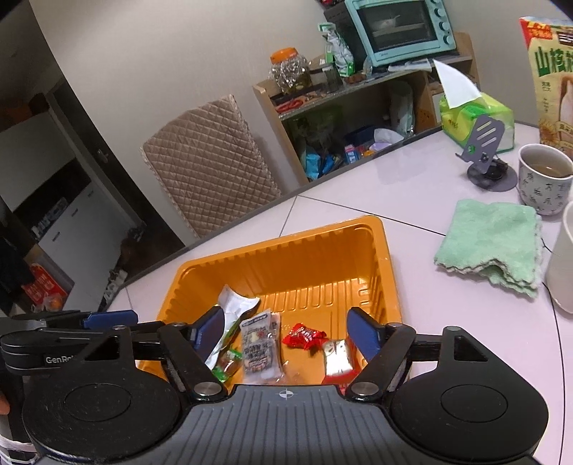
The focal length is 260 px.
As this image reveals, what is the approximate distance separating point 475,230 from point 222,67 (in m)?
1.171

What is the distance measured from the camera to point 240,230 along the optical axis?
1.618ft

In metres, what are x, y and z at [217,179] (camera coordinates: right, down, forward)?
(-0.280, -0.280, 1.047)

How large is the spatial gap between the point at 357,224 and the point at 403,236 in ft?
0.303

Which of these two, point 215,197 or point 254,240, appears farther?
point 215,197

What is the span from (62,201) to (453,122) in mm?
3016

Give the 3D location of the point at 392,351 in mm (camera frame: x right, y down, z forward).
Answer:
(33, 32, 74)

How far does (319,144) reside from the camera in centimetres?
117.1

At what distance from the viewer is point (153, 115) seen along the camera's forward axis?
1030 millimetres

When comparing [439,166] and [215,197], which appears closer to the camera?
[439,166]

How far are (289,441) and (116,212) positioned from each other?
3.344 m

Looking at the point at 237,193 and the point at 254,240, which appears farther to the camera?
the point at 237,193

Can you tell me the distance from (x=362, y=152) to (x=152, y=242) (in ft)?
7.694

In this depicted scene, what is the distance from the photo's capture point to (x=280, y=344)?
0.925ft

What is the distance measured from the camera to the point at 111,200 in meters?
2.617

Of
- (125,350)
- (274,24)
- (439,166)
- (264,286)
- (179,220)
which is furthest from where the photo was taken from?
(179,220)

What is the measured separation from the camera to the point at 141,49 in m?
0.826

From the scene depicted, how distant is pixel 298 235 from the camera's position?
0.300 metres

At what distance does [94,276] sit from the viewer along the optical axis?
2.030 m

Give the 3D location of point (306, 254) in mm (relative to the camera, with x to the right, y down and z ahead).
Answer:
(22, 8, 303)

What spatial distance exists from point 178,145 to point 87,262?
1.864 meters

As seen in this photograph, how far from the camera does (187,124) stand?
0.915 metres

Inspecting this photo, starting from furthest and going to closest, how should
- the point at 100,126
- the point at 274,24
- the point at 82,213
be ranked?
the point at 82,213
the point at 100,126
the point at 274,24
